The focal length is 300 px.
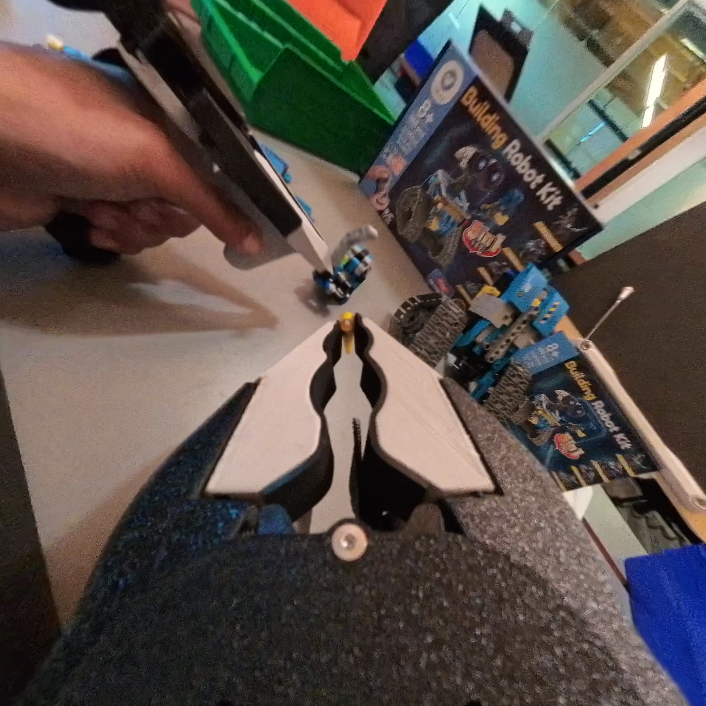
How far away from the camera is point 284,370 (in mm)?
100

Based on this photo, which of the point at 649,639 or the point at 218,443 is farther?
the point at 649,639

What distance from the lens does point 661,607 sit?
36.6 centimetres

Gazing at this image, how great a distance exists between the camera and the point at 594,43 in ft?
9.360

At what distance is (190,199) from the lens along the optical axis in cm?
14.0

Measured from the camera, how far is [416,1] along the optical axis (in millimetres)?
920

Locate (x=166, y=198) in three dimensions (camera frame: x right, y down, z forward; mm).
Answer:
(-88, -73, 140)

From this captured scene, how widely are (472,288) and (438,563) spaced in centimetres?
48.1

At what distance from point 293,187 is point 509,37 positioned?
1.804 metres

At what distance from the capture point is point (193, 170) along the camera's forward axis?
5.36 inches

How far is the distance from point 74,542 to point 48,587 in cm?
1.8

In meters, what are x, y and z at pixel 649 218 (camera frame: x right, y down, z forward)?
(2.832, -1.285, 2.832)

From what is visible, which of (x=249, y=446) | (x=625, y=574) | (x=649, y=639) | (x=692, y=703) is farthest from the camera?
(x=625, y=574)

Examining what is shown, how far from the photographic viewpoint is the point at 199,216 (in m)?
0.148

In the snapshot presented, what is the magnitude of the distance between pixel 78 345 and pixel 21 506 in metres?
0.081

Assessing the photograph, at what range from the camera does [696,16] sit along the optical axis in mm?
2410

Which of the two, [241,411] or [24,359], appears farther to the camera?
[24,359]
